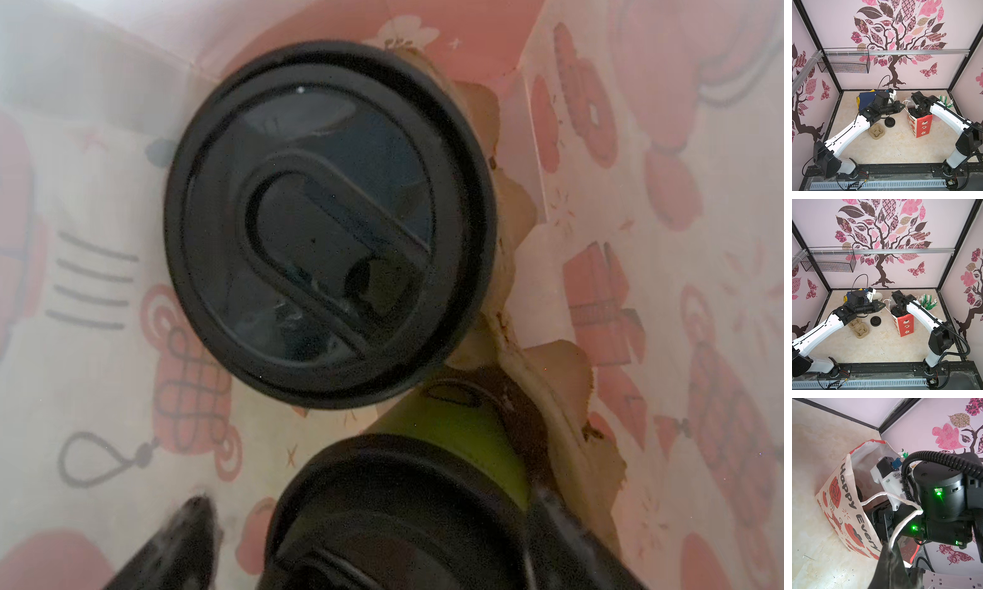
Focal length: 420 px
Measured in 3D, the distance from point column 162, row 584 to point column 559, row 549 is 7.3 centimeters.
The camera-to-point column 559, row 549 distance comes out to 8.6 centimeters.
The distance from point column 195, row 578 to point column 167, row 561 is 1.4 centimeters.
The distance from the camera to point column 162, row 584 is 7.4 centimeters.
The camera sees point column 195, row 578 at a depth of 8.6 centimeters.
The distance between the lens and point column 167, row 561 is 7.6 centimeters.
